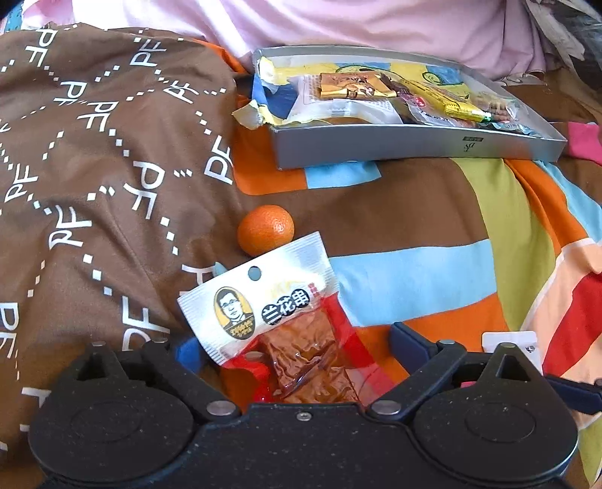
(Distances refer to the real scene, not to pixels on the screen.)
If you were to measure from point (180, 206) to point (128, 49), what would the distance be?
149 millimetres

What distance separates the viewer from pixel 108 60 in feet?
0.46

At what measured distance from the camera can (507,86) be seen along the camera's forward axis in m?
0.31

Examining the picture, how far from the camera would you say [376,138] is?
185mm

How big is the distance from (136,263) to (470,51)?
0.55 metres

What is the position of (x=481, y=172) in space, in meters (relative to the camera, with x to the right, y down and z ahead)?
(0.153, -0.074, 0.199)

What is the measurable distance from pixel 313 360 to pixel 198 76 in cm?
23.3

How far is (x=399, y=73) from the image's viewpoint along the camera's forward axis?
32.9 cm

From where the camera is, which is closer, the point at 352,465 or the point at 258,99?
the point at 352,465

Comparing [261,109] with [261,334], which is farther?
[261,109]

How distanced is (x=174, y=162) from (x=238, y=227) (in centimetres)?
6.0

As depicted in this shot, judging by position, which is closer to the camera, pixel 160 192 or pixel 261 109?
pixel 160 192

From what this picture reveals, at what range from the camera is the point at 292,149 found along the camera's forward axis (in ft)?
0.60

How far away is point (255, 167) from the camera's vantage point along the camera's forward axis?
0.20 meters

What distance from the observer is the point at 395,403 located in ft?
0.20

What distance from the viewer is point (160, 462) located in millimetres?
40

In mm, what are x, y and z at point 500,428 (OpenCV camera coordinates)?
(46, 39, 44)

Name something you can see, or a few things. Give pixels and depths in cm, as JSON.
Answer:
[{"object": "heaped brown quilt", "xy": [93, 149], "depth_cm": 12.6}, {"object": "small tangerine", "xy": [265, 228], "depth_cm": 16.3}, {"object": "grey tray", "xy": [413, 147], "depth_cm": 19.5}, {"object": "red-and-white snack packet", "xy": [262, 312], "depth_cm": 13.1}]
